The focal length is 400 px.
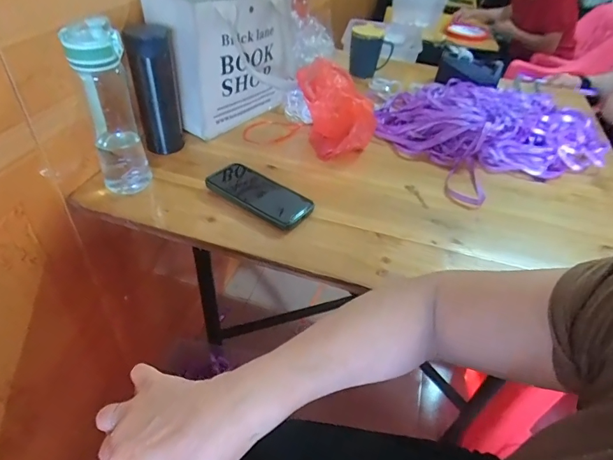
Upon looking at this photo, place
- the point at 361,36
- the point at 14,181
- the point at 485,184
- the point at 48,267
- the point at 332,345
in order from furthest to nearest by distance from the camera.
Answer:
the point at 361,36, the point at 485,184, the point at 48,267, the point at 14,181, the point at 332,345

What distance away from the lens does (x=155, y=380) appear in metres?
0.314

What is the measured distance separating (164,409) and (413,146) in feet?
2.096

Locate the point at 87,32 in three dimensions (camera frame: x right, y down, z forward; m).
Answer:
(-0.262, -0.236, 0.483)

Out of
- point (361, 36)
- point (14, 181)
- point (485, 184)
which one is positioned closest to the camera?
point (14, 181)

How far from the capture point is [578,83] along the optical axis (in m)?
1.151

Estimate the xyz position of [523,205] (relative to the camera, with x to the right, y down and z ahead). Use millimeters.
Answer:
(359, -41, 667)

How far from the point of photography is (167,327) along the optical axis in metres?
1.114

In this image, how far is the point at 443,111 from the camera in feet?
2.531

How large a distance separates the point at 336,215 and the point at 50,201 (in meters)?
0.418

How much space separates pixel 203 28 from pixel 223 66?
0.237 ft

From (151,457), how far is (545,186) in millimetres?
736

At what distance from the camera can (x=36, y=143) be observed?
0.535m

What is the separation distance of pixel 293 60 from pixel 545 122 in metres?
0.498

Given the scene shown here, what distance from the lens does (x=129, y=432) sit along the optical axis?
0.272 m

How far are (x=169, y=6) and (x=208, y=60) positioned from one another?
94mm

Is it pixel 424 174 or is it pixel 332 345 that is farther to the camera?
pixel 424 174

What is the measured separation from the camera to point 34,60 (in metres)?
0.516

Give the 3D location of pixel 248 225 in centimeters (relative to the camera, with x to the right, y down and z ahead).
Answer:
(-8.5, -0.7, 58.5)

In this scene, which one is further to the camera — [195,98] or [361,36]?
[361,36]

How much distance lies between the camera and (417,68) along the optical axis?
1.202 m

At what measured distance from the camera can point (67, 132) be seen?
577 mm

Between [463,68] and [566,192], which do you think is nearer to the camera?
[566,192]
